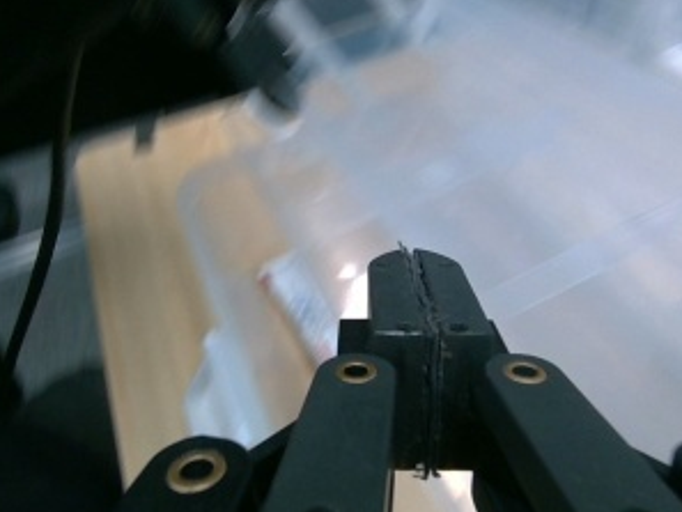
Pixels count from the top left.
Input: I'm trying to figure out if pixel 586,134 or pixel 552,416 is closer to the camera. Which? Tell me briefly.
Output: The nearer one is pixel 552,416.
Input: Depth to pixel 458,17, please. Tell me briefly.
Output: 26.5 inches.
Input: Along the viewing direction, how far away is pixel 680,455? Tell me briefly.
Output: Looks like 2.2 inches.
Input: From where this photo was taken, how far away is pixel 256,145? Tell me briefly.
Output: It's roughly 20.2 inches from the lens.
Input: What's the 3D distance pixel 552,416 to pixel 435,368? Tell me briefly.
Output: Looks like 0.9 inches.
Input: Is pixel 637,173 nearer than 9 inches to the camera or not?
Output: No.
